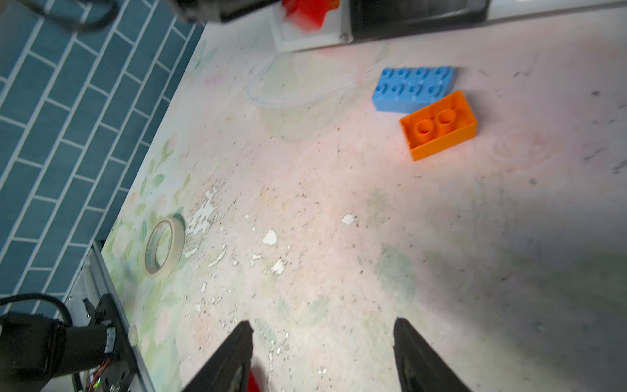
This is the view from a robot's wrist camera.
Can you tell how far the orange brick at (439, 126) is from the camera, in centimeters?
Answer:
17.6 centimeters.
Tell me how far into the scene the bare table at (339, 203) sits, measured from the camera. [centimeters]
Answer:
22.7 centimeters.
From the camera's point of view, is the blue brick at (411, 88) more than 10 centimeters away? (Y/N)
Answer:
Y.
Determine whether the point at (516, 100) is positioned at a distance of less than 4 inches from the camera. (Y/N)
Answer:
N.
